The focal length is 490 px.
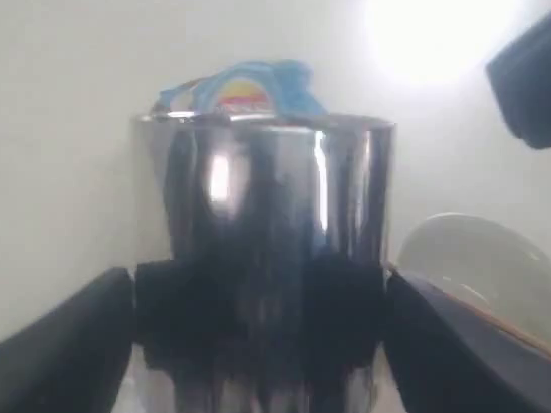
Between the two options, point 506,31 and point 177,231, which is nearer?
point 177,231

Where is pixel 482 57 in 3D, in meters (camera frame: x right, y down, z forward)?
(0.234, -0.169, 0.561)

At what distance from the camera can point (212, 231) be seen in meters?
0.093

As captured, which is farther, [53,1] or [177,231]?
[53,1]

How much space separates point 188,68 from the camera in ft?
1.494

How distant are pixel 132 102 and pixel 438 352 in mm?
378

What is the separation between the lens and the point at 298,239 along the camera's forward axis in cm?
9.4

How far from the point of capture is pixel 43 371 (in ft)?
0.236

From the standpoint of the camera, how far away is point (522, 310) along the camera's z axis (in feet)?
1.132

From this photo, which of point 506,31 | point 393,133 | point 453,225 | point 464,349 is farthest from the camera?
point 506,31

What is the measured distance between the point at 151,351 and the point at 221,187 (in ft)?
0.120

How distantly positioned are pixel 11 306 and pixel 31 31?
274mm

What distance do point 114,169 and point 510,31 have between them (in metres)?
0.510

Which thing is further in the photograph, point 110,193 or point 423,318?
point 110,193

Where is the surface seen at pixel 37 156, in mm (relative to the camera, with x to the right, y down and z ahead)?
(-177, -37, 366)

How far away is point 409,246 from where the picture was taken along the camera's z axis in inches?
13.50

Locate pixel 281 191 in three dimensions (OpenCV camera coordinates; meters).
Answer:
(0.001, -0.003, 0.092)

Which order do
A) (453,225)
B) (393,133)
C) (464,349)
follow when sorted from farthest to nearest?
(393,133)
(453,225)
(464,349)

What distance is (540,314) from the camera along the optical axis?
33.7 cm

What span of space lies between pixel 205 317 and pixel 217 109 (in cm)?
25.8

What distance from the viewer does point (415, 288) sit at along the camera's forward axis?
101 mm

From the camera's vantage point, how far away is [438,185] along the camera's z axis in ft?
1.402

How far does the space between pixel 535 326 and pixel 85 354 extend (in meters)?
0.330
